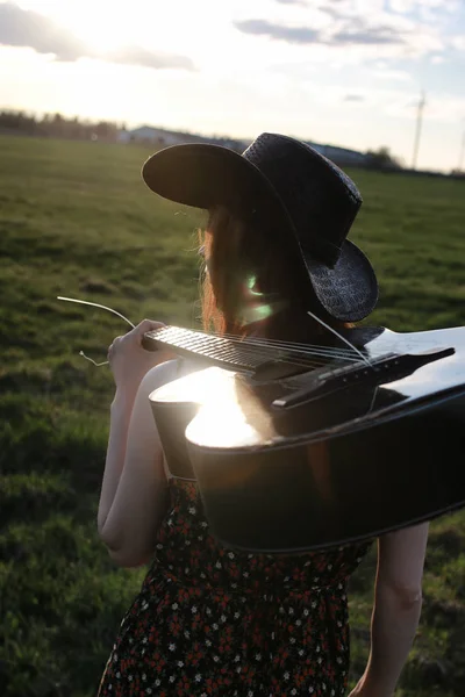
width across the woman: 0.46 m.
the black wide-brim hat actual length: 0.36 m.
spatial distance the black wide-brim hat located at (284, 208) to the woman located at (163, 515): 0.47 m.
